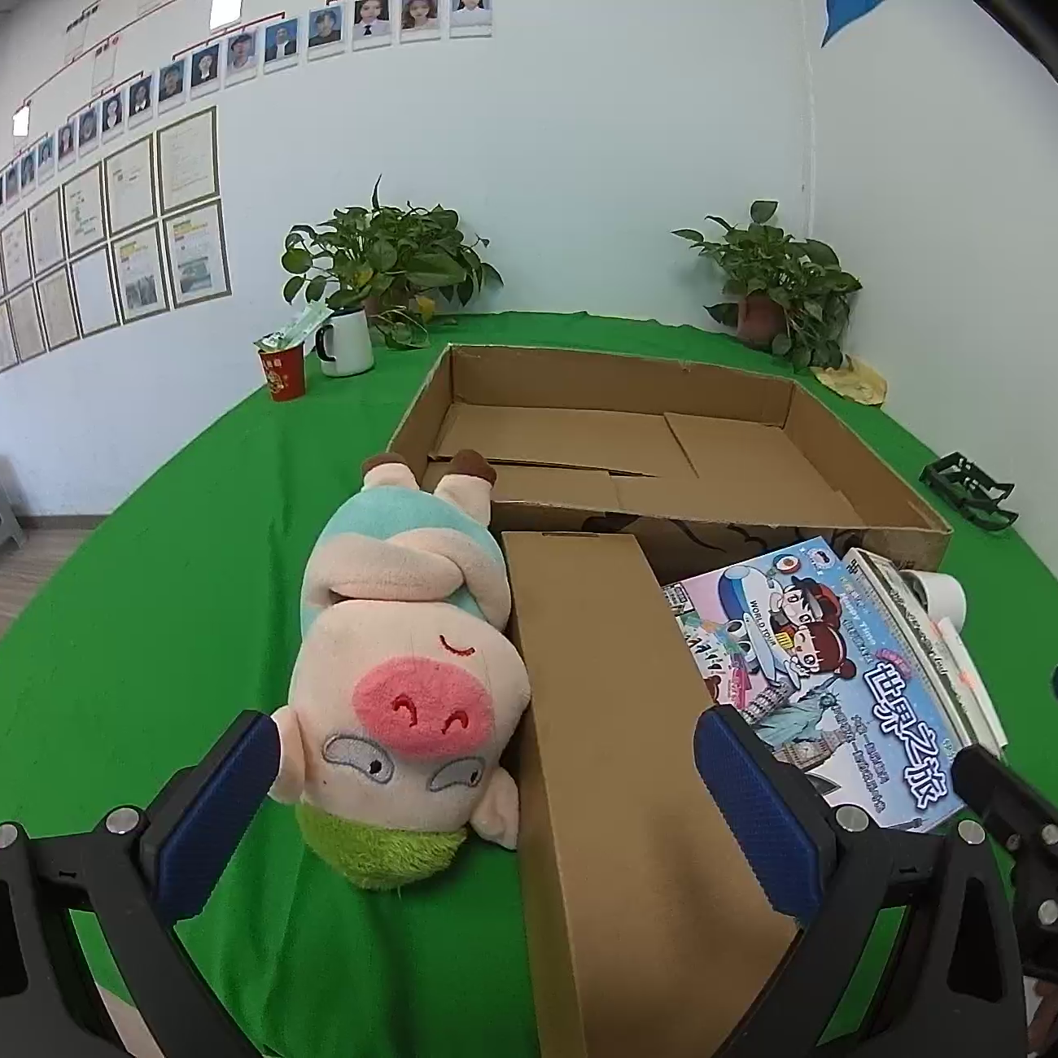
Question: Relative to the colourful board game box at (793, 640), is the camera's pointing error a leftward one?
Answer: yes

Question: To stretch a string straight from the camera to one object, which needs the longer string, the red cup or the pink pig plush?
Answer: the red cup

